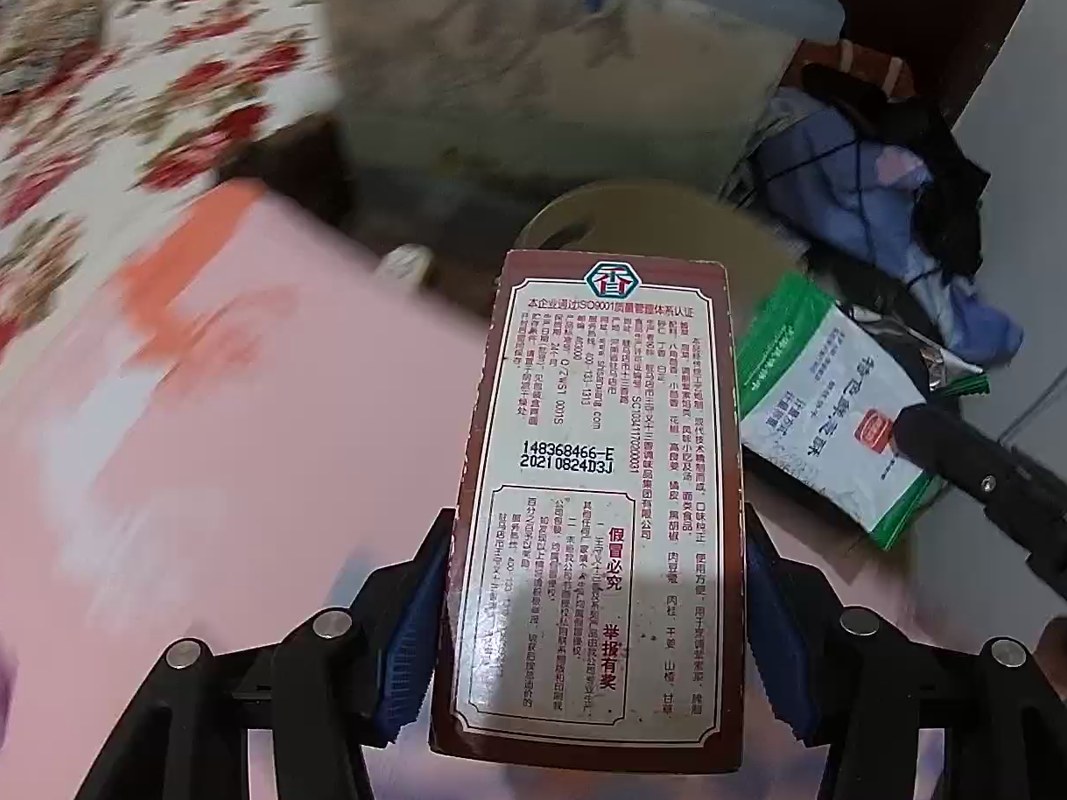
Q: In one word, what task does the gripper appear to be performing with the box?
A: Grasping
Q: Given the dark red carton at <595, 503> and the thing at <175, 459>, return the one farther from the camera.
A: The thing at <175, 459>.
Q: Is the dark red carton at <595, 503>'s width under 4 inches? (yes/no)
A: Yes.
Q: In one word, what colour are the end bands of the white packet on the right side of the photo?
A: Green
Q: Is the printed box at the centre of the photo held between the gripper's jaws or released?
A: Held between the jaws
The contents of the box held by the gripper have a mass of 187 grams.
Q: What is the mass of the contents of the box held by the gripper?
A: The contents of the box have a mass of 187 grams.
